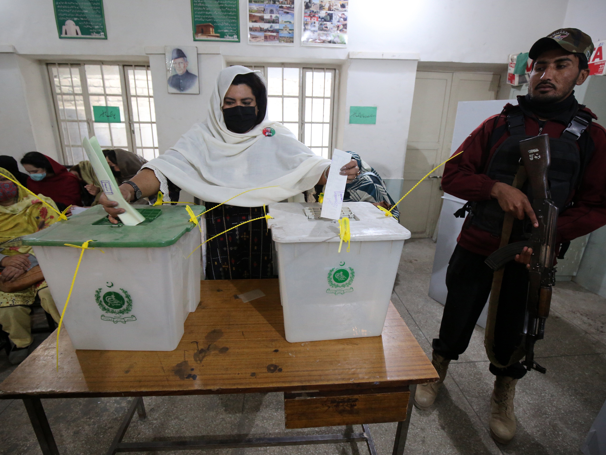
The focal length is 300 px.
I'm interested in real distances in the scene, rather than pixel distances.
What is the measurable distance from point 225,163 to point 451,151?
111 inches

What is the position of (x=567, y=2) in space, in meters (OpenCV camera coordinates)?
(2.69, -2.29, 3.17)

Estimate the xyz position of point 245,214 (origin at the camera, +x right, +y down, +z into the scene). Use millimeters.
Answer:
(-246, -53, 1237)

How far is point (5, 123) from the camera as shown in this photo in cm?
290

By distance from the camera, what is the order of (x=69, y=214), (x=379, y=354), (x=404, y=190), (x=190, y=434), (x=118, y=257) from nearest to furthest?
(x=118, y=257) < (x=379, y=354) < (x=190, y=434) < (x=69, y=214) < (x=404, y=190)

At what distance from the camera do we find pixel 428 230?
4135 millimetres

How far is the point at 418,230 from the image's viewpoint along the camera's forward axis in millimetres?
4132

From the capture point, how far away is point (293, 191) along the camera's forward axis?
1164mm

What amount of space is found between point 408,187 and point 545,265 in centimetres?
302

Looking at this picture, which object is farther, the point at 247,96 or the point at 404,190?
the point at 404,190

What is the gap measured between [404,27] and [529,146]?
8.76ft

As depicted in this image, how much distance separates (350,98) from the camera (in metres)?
3.20

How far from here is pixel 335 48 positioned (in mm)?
3042

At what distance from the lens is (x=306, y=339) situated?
33.8 inches

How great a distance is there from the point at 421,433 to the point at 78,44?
4.09 meters

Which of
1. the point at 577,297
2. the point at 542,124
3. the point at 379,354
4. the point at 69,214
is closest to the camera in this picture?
the point at 379,354

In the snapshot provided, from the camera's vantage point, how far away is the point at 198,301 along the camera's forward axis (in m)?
1.03

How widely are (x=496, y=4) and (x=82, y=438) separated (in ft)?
15.6

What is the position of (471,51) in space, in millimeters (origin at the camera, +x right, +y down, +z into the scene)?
(1760, -1849, 3218)

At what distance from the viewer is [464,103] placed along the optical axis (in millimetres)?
2195

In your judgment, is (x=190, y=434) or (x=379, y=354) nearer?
(x=379, y=354)

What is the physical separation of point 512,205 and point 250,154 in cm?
100

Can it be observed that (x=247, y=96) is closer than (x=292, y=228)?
No
